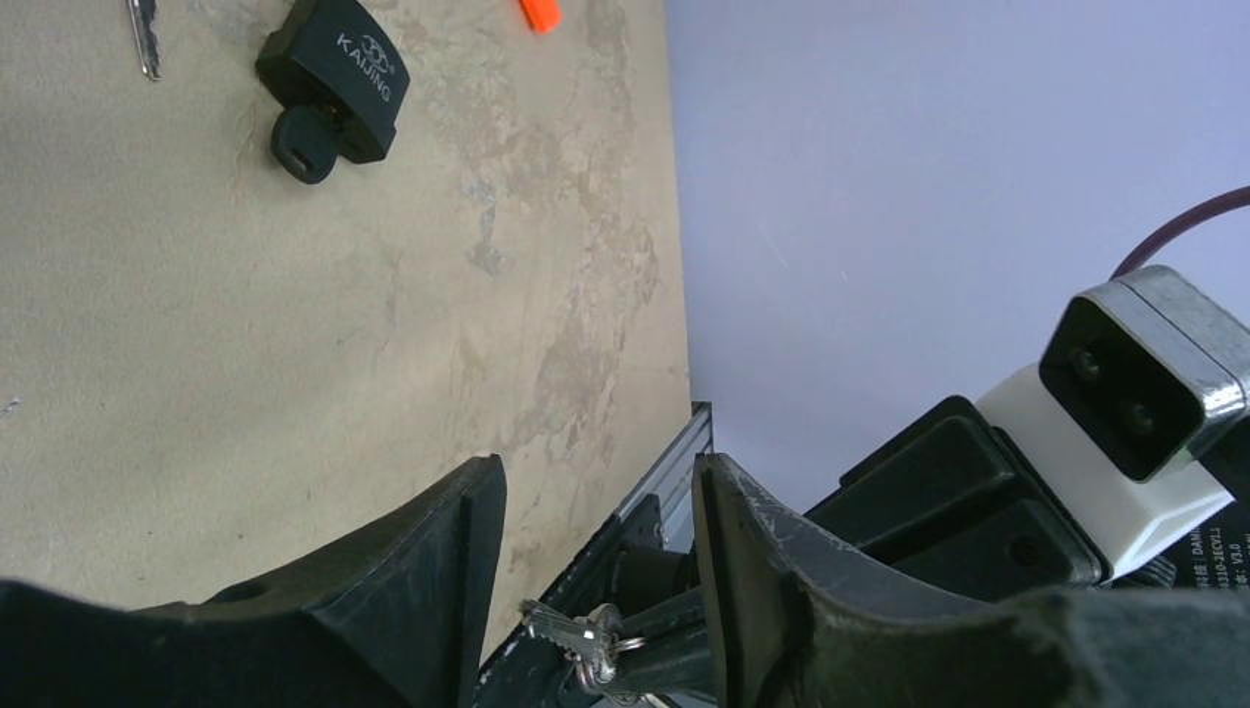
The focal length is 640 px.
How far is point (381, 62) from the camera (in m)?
0.269
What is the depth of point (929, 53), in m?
0.592
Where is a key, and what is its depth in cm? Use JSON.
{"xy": [140, 43], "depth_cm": 20.8}
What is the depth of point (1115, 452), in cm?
16.7
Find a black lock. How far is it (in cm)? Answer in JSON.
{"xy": [332, 70], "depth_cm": 24.5}
